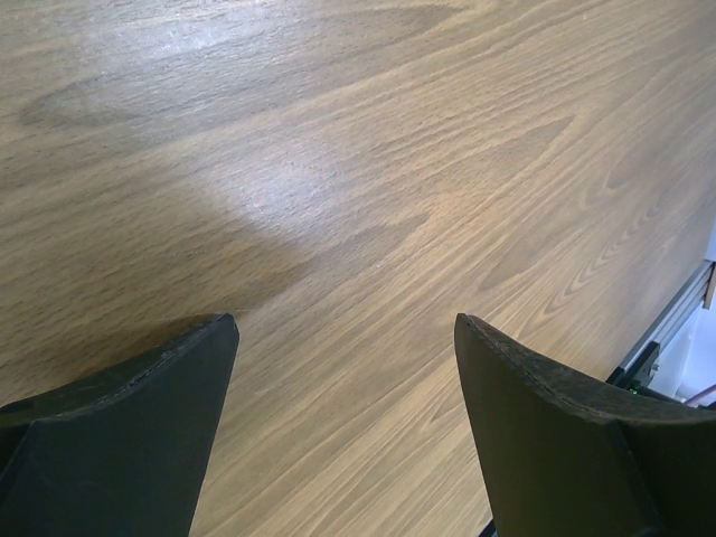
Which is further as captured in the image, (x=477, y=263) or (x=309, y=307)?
(x=477, y=263)

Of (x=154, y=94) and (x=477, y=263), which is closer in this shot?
(x=154, y=94)

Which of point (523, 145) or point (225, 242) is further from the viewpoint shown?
point (523, 145)

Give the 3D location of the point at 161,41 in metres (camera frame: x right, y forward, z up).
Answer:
(-0.053, 0.115, 0.062)

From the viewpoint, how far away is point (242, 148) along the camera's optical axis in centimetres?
13.8

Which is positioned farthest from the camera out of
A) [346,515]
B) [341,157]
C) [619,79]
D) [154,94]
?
[619,79]

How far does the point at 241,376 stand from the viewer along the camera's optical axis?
164 mm

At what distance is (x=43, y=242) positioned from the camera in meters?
0.111

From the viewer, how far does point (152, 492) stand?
0.094m

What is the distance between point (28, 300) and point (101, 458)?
0.061m

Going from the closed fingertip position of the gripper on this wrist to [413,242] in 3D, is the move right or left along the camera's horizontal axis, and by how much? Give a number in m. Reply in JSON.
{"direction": "right", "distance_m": 0.030}

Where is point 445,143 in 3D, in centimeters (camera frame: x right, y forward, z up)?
(3.9, 19.9, 6.0)

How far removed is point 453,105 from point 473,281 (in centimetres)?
9.9

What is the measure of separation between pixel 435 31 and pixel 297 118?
74mm

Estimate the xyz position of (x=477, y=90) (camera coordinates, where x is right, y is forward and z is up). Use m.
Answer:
(0.054, 0.202, 0.086)

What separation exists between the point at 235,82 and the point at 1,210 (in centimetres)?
7.0

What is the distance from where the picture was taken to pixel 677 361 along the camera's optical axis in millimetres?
713

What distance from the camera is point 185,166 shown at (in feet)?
0.421

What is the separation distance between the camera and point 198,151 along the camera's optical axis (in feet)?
0.425

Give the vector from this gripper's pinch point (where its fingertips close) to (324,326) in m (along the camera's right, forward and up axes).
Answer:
(-0.009, 0.035, -0.005)

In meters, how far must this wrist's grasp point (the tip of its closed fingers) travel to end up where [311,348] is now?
0.040

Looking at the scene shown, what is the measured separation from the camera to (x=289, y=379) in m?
0.180

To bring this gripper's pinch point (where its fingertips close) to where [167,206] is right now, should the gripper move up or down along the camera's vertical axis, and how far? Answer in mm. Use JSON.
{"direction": "up", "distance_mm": 36}

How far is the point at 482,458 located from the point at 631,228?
358 millimetres

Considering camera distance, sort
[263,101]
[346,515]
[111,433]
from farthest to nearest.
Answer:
[346,515], [263,101], [111,433]

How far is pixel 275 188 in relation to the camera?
5.90 inches

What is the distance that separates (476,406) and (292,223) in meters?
0.087
